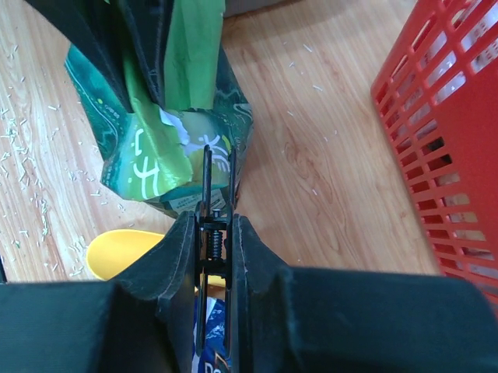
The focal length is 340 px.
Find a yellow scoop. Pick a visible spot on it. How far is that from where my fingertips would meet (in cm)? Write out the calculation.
Where the fingertips would meet: pixel (198, 225), depth ≈ 14.9 cm
Yellow scoop: pixel (120, 245), depth ≈ 33.7 cm
Forward = object depth - fingertip depth = 33.7 - 14.9 = 18.8 cm
Right of the fingertips ≈ -8.7 cm
Down from the fingertips ≈ 4.3 cm
Distance = √(forward² + right² + down²) = √(18.8² + (-8.7)² + 4.3²) = 21.2 cm
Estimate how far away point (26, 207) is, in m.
0.393
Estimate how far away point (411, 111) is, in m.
0.291
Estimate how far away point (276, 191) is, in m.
0.373
